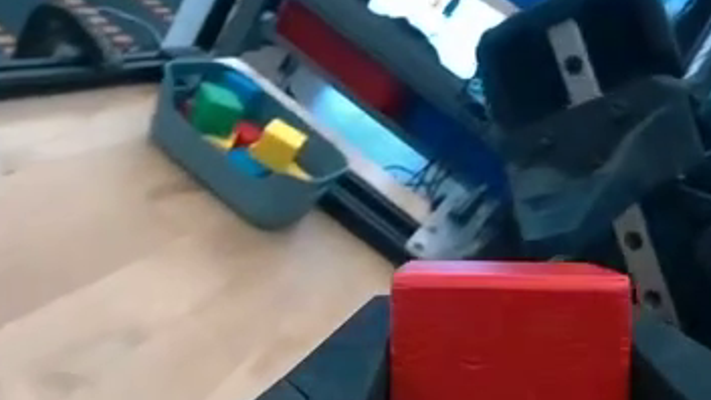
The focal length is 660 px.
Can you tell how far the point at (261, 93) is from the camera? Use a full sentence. The depth of the point at (261, 93) is 60 centimetres.
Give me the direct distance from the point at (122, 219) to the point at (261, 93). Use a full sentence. Measured in 3D, the distance from the point at (122, 219) to the point at (261, 93) is 19 centimetres.
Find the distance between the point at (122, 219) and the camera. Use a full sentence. The depth at the point at (122, 219) is 45 centimetres.
